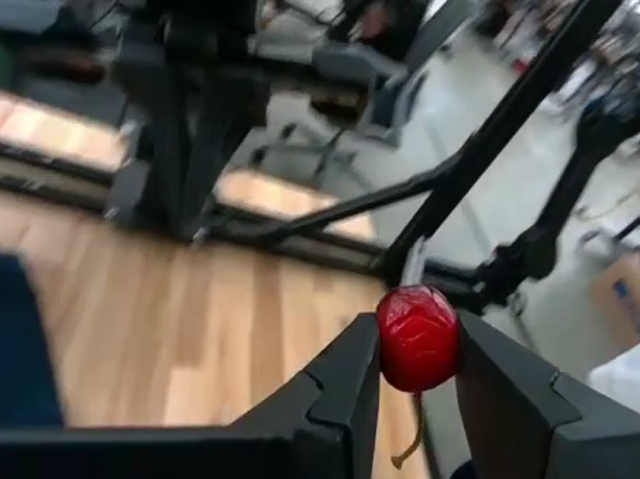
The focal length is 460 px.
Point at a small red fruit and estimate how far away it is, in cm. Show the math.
Pixel: (419, 340)
Edge pixels: (413, 286), (423, 390)
Size in pixels = sqrt((423 - 413)^2 + (390 - 286)^2) = 104 px
Actual size: about 2.3 cm
Depth = focal length * actual size / size in pixels = 460 * 2.3 / 104 = 10.2 cm
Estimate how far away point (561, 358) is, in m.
2.580
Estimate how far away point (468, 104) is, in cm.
487.7
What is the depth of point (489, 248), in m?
3.053
